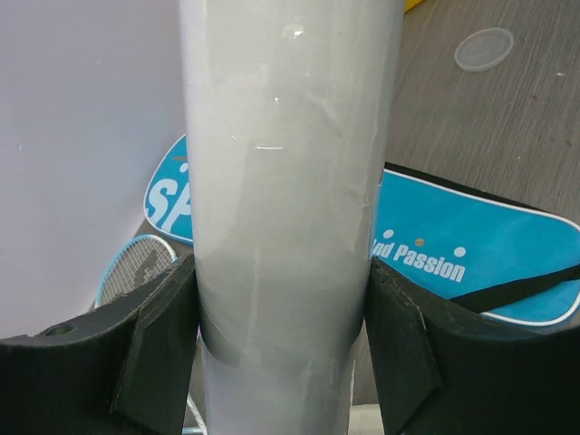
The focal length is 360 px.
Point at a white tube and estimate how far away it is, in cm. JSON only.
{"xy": [288, 79], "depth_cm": 8.7}
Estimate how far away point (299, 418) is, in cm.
12.0
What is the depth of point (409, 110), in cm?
47.2
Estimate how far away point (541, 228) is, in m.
0.30
